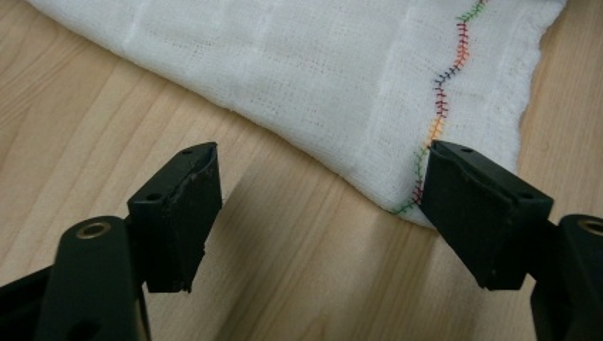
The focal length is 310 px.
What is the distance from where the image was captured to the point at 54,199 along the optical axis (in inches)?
4.17

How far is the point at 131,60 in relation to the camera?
12.4 cm

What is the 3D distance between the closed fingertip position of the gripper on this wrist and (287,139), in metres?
0.023

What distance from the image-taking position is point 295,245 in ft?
0.331

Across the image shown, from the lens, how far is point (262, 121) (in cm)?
11.4

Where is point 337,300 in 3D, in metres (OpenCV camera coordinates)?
(0.012, 0.040, 0.095)

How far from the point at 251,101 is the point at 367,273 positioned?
2.86 inches

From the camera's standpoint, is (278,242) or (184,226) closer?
(184,226)

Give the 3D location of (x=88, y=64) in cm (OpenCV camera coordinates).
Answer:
(-8.8, -4.4, 12.6)

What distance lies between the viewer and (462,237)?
0.077 meters

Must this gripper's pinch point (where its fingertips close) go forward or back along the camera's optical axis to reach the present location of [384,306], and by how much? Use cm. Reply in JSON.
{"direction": "back", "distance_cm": 1.8}

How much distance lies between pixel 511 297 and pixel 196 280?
0.323ft

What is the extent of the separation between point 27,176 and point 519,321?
6.72 inches

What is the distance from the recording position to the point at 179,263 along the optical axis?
2.65 inches

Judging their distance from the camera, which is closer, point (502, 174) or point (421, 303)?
point (502, 174)

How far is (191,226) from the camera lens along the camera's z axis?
7.3 cm

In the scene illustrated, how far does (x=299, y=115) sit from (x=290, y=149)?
0.042ft

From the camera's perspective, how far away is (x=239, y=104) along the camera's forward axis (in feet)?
0.378

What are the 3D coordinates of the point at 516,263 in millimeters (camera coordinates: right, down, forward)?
(47, 20, 66)

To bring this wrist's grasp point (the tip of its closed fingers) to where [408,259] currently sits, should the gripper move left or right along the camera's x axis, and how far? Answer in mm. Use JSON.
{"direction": "right", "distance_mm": 25}

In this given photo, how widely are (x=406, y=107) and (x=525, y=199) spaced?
0.161ft

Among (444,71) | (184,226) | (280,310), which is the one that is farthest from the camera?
(444,71)

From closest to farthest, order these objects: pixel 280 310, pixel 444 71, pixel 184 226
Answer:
pixel 184 226
pixel 280 310
pixel 444 71

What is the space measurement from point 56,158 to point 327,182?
0.099m

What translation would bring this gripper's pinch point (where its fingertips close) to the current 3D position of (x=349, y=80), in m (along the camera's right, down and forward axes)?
(0.008, -0.040, 0.003)

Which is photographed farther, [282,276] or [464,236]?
[282,276]

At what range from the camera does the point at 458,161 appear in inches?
3.06
